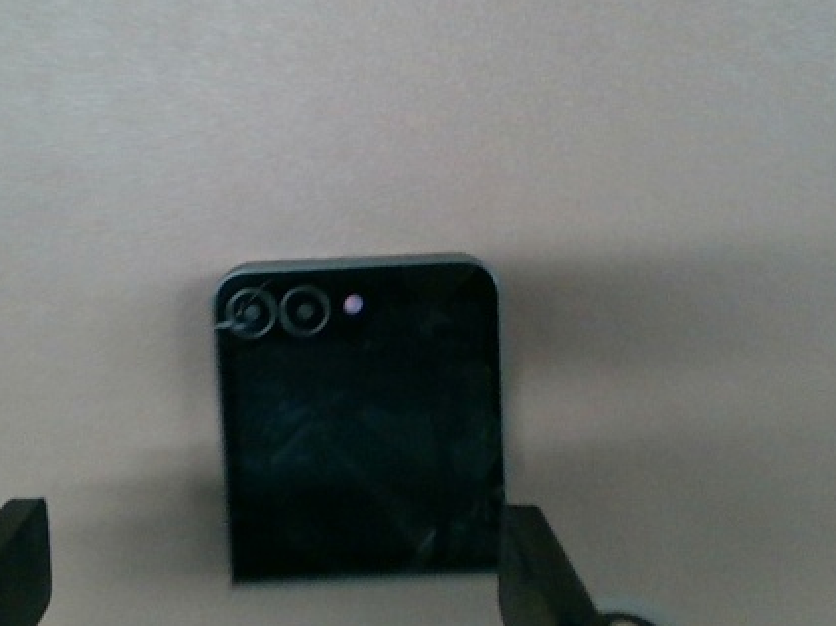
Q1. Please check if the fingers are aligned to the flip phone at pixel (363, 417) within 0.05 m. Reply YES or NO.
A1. YES

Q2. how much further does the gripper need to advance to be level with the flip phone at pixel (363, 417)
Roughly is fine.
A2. 0.03 m

